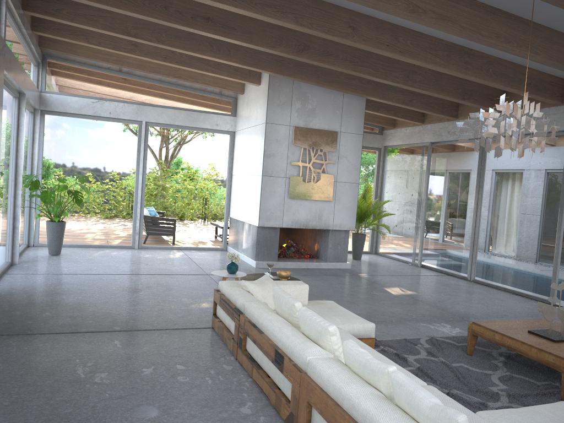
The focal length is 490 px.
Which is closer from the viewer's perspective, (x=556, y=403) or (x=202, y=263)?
(x=556, y=403)

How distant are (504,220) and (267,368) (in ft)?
21.7

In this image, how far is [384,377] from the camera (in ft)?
8.35

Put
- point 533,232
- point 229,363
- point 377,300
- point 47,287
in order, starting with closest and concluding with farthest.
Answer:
point 229,363 < point 47,287 < point 377,300 < point 533,232

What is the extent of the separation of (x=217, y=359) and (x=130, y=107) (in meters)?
7.20

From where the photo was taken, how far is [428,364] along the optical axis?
451cm

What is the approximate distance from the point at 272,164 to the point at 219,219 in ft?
8.25

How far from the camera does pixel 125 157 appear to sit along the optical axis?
1016 centimetres

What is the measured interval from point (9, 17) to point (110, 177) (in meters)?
4.11

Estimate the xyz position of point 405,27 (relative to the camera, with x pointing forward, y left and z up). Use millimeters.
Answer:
(6433, -1629, 2427)

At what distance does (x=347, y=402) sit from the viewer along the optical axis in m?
2.51

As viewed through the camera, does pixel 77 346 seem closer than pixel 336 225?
Yes

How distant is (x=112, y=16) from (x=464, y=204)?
7.14 m

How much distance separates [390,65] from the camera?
304 inches

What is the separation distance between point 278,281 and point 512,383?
7.87 ft

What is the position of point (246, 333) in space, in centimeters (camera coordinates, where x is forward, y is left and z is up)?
(405, 29, -101)

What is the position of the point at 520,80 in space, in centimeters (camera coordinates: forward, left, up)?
(720, -352, 193)

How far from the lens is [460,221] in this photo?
31.9 ft

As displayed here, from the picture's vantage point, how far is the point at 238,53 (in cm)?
804

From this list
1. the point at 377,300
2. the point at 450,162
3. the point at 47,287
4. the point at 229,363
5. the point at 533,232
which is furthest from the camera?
the point at 450,162

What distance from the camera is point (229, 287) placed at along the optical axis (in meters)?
4.85

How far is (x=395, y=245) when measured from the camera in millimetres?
11640

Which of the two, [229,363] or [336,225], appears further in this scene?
[336,225]
